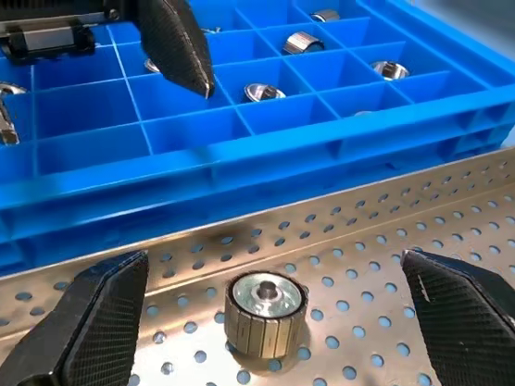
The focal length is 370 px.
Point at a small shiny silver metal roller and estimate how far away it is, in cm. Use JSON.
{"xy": [302, 42], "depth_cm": 28.4}
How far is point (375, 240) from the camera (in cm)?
21.2
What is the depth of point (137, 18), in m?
0.151
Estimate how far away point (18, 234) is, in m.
0.145
